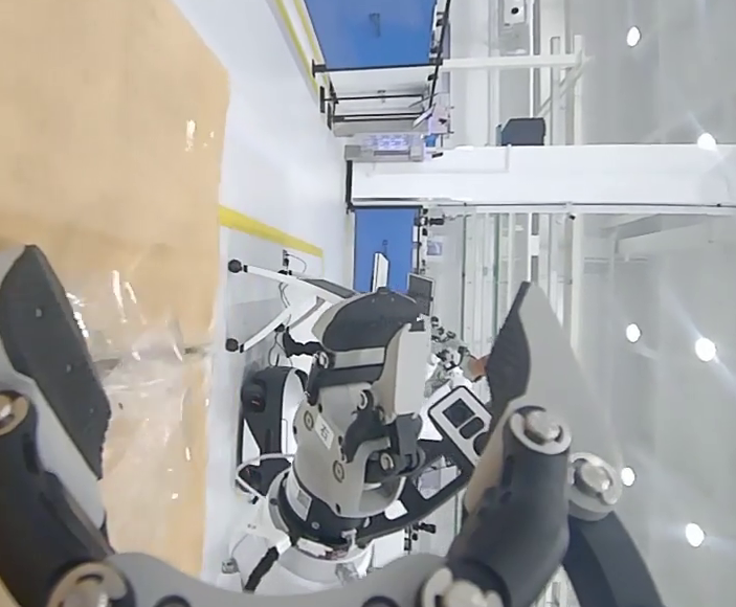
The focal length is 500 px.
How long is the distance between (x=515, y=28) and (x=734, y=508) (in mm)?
5225

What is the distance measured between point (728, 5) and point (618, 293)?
3.020 metres

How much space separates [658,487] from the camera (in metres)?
5.788

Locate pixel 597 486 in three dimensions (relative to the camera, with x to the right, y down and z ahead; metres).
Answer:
(0.036, 0.029, 0.087)

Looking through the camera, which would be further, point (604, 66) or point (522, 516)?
point (604, 66)

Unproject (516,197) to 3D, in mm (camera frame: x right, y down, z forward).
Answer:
(1502, -1092, 5383)

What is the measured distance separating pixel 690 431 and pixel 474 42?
4.592m

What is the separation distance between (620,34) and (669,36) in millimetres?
578

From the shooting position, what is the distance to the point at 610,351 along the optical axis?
626.1cm

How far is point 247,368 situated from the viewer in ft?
9.578

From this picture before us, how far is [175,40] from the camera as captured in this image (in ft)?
0.515

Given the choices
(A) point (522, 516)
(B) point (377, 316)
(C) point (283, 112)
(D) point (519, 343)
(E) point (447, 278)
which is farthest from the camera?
(E) point (447, 278)

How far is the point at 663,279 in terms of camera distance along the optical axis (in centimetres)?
571.7

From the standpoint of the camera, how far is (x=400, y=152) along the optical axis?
546.8 cm

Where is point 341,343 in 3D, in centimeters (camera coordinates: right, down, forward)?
(-1.5, 2.3, 28.9)

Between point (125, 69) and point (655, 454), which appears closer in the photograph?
point (125, 69)

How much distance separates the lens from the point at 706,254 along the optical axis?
528.1 cm

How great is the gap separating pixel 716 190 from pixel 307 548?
570.1cm

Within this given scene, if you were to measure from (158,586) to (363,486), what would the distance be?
0.232 metres

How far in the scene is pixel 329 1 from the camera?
3164 millimetres

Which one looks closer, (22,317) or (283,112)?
(22,317)

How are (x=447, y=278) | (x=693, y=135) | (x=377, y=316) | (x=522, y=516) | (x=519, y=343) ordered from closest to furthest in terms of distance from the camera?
(x=522, y=516), (x=519, y=343), (x=377, y=316), (x=693, y=135), (x=447, y=278)

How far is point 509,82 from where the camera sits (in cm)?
581.1
